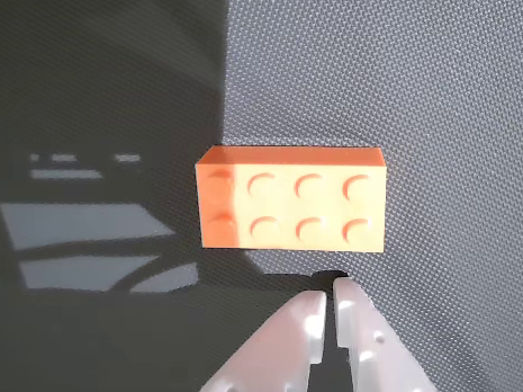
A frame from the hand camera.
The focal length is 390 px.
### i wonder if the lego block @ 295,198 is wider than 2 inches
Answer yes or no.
No.

